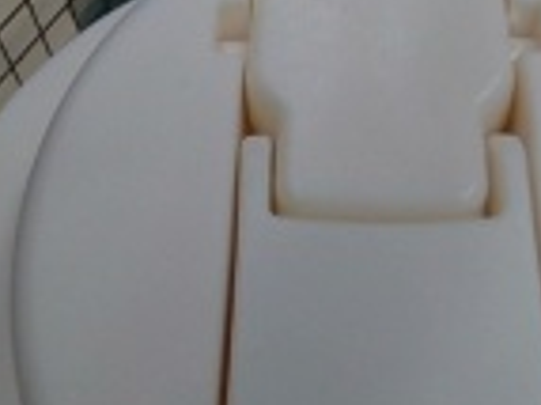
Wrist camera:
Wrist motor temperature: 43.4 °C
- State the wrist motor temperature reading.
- The wrist motor temperature is 43.4 °C.
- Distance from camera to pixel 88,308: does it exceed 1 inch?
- yep
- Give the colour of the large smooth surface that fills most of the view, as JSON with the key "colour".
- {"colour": "off-white"}
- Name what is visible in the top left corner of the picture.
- a pale surface with dark grid lines
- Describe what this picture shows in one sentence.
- A blurry close-up of smooth, off-white plastic-looking parts that fit together with narrow gaps between them, with a small patch of grid pattern in the top left corner.
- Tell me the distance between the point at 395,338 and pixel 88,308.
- 0.8 inches
